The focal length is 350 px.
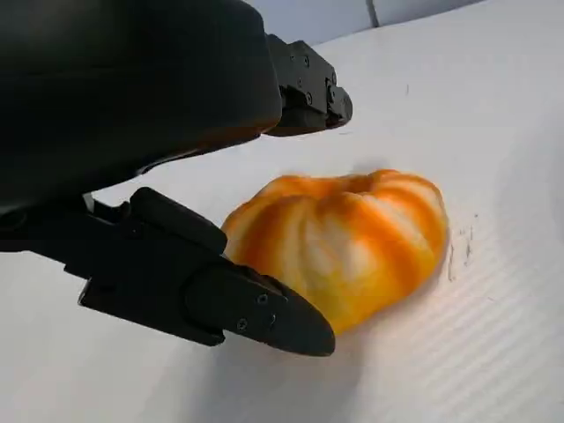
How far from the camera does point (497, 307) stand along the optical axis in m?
0.128

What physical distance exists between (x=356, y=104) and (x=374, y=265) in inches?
7.82

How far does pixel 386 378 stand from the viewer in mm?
128

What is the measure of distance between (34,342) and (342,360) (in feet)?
0.725

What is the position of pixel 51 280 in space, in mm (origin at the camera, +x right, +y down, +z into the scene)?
(-199, 58, 291)

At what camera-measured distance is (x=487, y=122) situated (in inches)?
8.12

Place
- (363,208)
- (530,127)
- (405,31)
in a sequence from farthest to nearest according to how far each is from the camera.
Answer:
(405,31) > (530,127) > (363,208)

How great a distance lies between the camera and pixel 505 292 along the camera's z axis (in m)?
0.131

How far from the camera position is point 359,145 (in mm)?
245

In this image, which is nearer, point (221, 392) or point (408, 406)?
point (408, 406)

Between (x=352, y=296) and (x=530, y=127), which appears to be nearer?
(x=352, y=296)

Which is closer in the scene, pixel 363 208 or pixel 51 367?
pixel 363 208

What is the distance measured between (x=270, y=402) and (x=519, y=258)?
11.6 centimetres

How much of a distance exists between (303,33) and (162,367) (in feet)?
1.378

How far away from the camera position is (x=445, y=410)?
0.113m

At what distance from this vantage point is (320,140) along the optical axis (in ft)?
0.903

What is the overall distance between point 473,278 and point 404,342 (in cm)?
3.9

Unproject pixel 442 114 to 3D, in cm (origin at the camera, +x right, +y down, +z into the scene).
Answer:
(10.5, -6.7, 23.2)

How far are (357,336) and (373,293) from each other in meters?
0.024

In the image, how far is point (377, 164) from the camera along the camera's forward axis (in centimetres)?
22.2

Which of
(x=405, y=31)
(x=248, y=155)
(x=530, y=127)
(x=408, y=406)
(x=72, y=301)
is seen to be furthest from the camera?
(x=405, y=31)

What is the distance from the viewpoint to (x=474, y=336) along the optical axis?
0.125 m

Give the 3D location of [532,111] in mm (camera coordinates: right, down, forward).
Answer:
(141, -58, 197)
